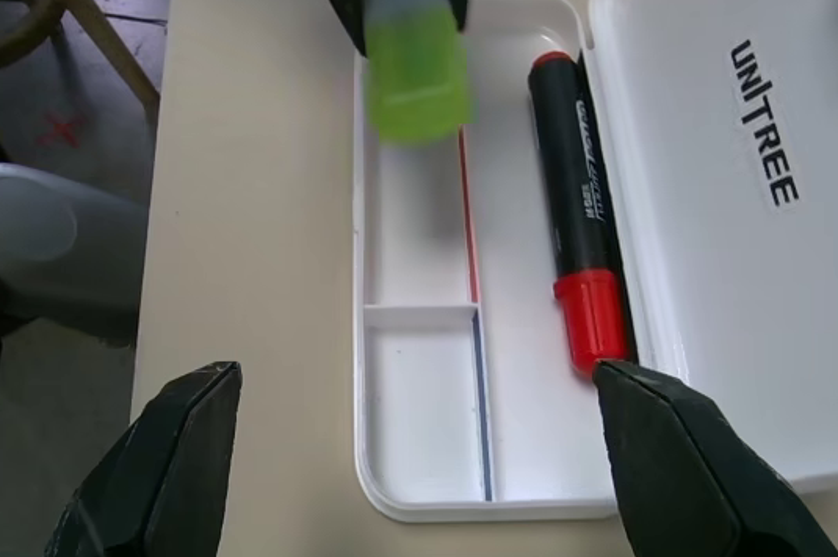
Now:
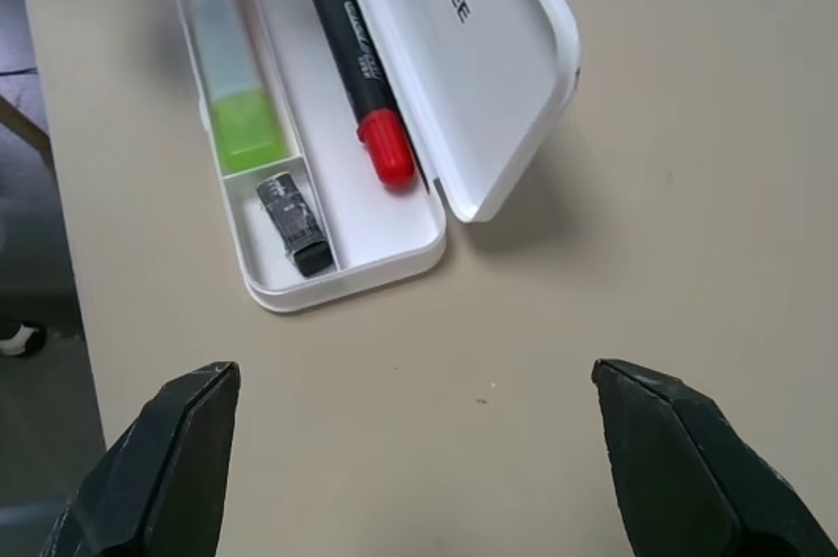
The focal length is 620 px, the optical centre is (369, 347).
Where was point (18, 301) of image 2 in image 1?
[70, 308]
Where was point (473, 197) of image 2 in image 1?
hidden
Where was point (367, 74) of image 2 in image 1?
[589, 211]
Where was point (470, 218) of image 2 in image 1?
hidden
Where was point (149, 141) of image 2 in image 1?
[276, 217]
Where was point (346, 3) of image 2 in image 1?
[578, 103]
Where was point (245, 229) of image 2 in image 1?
[372, 378]
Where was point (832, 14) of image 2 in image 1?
out of view
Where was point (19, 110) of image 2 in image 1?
[136, 59]
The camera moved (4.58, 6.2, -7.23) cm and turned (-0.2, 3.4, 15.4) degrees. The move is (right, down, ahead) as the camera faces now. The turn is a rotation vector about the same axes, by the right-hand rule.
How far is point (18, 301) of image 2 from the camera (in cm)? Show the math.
Match in image 1: (70, 308)
Lens distortion: small
Without the rotation = (70, 308) rotated by (0.2, -3.4, -15.4) degrees = (24, 393)
Parallax in y = 393 - 301 = 92 px
Pixels from centre = 393 - 347 = 46 px
Depth = (focal length * move down - pixels from centre * move ahead) / parallax = (620 * 6.2 - 46 * (-7.23)) / 92 = (3844 - (-332.58)) / 92 = 4176.58 / 92 = 45.4 cm
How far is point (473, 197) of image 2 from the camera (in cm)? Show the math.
Match in image 1: hidden, so can't triangulate
Depth by eye ≈ 23.7 cm
